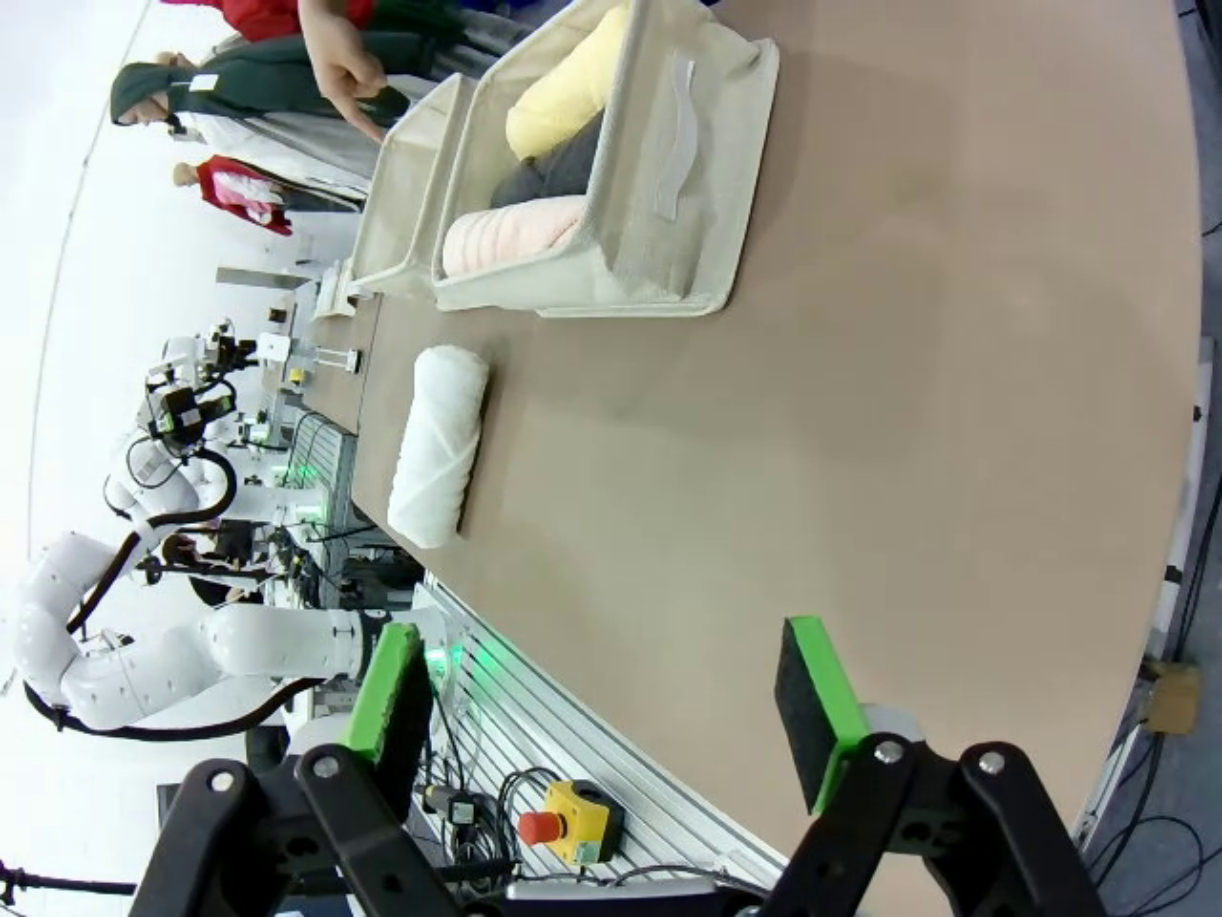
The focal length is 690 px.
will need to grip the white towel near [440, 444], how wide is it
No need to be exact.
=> 0.08 m.
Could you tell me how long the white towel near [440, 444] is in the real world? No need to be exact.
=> 0.22 m.
